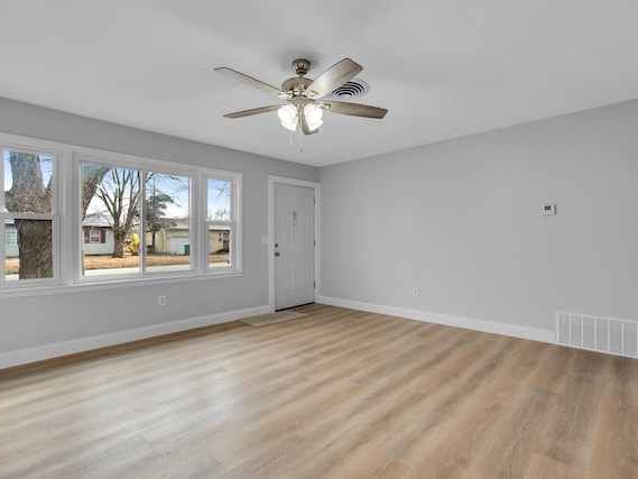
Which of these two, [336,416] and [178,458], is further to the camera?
[336,416]

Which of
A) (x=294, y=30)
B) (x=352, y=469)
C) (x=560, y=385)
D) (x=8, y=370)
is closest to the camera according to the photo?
(x=352, y=469)

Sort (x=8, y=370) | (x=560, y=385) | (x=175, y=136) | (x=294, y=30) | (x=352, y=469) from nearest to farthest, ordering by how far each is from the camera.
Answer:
(x=352, y=469)
(x=294, y=30)
(x=560, y=385)
(x=8, y=370)
(x=175, y=136)

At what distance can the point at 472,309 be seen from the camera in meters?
4.27

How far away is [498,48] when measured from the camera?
2276 mm

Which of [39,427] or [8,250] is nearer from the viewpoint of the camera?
[39,427]

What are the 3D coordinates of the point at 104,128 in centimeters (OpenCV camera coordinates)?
(-237, -123, 382)

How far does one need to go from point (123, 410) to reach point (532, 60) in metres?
3.87

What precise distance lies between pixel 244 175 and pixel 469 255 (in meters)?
3.36

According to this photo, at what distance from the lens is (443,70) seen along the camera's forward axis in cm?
258

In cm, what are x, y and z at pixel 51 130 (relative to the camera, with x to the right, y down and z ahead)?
(-268, -109, 348)

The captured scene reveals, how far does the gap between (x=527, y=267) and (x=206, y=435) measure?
3666mm

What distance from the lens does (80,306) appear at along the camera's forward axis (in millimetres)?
3618

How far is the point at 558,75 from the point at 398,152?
2.48 metres

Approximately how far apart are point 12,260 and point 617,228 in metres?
5.88

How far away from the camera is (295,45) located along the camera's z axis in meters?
2.28

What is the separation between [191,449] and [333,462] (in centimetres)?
82

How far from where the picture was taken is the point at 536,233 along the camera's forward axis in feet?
12.3

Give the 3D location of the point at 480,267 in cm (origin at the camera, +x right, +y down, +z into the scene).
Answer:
(206, 36, 420)

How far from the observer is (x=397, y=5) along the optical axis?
187 cm

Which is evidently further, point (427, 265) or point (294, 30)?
point (427, 265)

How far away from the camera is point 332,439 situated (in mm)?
2014

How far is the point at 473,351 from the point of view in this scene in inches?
136
